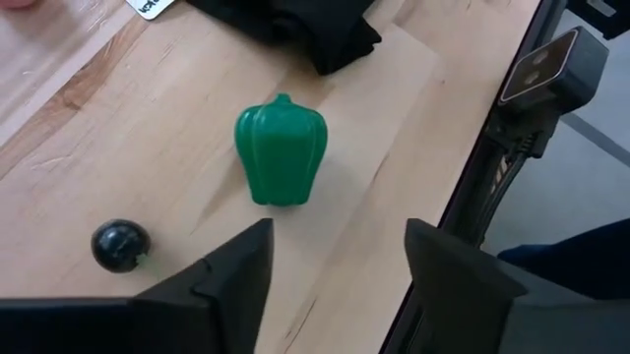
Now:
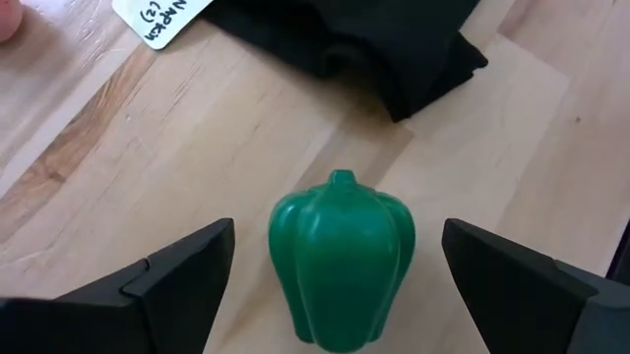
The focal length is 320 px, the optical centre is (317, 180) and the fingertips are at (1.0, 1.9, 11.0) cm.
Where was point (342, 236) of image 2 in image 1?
[280, 126]
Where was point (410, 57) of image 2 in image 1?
[326, 28]
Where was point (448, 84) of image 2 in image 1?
[355, 52]
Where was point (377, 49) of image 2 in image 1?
[304, 21]
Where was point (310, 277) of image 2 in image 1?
[261, 152]
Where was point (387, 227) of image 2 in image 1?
[308, 123]
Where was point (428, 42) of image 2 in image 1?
[338, 20]
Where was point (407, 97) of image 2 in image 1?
[326, 57]
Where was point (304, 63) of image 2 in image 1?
[257, 32]
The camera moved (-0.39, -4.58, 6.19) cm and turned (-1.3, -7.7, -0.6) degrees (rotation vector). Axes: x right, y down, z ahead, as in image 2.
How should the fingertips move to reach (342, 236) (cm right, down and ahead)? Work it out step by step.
Same point in image 1: (280, 126)
Lens distortion: small
Corrected for the turn = (280, 126) rotated by (1.3, 7.7, 0.6) degrees = (324, 119)
Disparity in y = 119 − 236 = -117 px
Pixels from centre = 119 − 180 = -61 px
Depth = (focal length × move down − pixels from centre × move ahead) / disparity = (320 × (-4.58) − (-61) × 6.19) / (-117) = (-1465.6 − (-377.59)) / (-117) = -1088.01 / (-117) = 9.3 cm
Right of the camera = (x − centre x) × depth / focal length = (342 − 317) × 9.3 / 320 = 0.7 cm
Down from the camera = (y − centre y) × depth / focal length = (236 − 180) × 9.3 / 320 = 1.6 cm
Offset = (right, down, depth) − fingertips = (0.7, 1.6, 9.3) − (1.0, 1.9, 11.0) = (-0.3, -0.3, -1.7) cm
If I closed now, would that point be between the fingertips? yes
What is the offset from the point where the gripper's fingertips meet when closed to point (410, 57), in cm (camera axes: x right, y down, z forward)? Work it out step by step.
Same point in image 1: (326, 28)
Lens distortion: small
Corrected for the turn = (326, 28) rotated by (1.3, 7.7, 0.6) degrees = (371, 17)
Disparity in y = 17 − 57 = -40 px
Pixels from centre = 17 − 180 = -163 px
Depth = (focal length × move down − pixels from centre × move ahead) / disparity = (320 × (-4.58) − (-163) × 6.19) / (-40) = (-1465.6 − (-1008.97)) / (-40) = -456.63 / (-40) = 11.4 cm
Right of the camera = (x − centre x) × depth / focal length = (410 − 317) × 11.4 / 320 = 3.3 cm
Down from the camera = (y − centre y) × depth / focal length = (57 − 180) × 11.4 / 320 = -4.4 cm
Offset = (right, down, depth) − fingertips = (3.3, -4.4, 11.4) − (1.0, 1.9, 11.0) = (2.3, -6.3, 0.4) cm
If I closed now, would that point be between the fingertips? no
